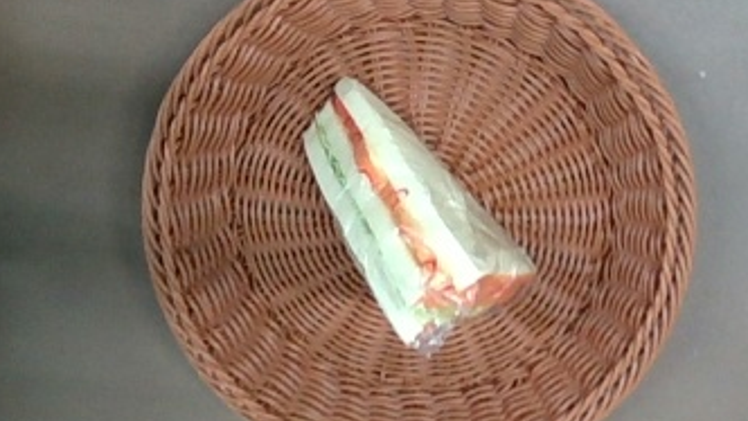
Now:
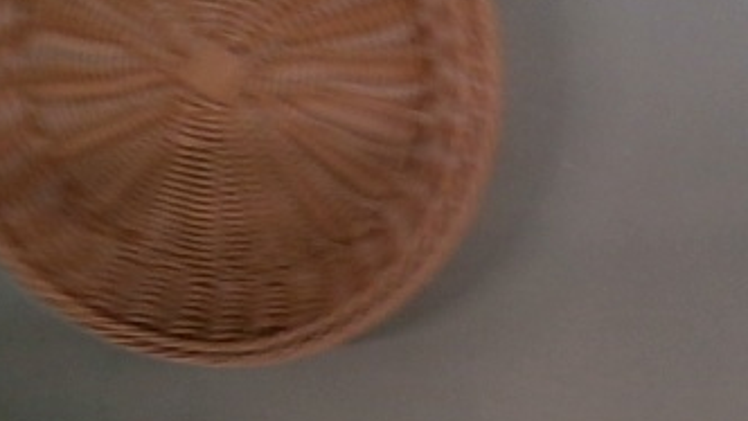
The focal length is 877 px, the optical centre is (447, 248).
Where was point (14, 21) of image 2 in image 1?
[247, 131]
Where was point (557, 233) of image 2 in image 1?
[670, 406]
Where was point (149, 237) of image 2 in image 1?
[312, 341]
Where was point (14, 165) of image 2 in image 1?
[210, 256]
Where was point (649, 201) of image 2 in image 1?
out of view
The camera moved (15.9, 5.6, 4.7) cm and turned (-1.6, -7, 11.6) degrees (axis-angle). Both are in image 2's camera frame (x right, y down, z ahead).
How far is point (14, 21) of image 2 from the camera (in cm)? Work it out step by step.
In image 1: (247, 131)
Lens distortion: small
With the camera's turn undone = (247, 131) rotated by (1.6, 7, -11.6) degrees = (335, 140)
Parallax in x = 335 − 14 = 321 px
Pixels from centre = 335 − 447 = -112 px
Depth = (focal length × move right − pixels from centre × move ahead) / parallax = (877 × 15.9 − (-112) × 4.7) / 321 = (13944.3 − (-526.4)) / 321 = 14470.7 / 321 = 45.1 cm
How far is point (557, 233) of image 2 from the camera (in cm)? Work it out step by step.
In image 1: (670, 406)
Lens distortion: small
With the camera's turn undone = (670, 406) rotated by (1.6, 7, -11.6) degrees = (813, 326)
Parallax in x = 813 − 557 = 256 px
Pixels from centre = 813 − 447 = 366 px
Depth = (focal length × move right − pixels from centre × move ahead) / parallax = (877 × 15.9 − 366 × 4.7) / 256 = (13944.3 − 1720.2) / 256 = 12224.1 / 256 = 47.8 cm
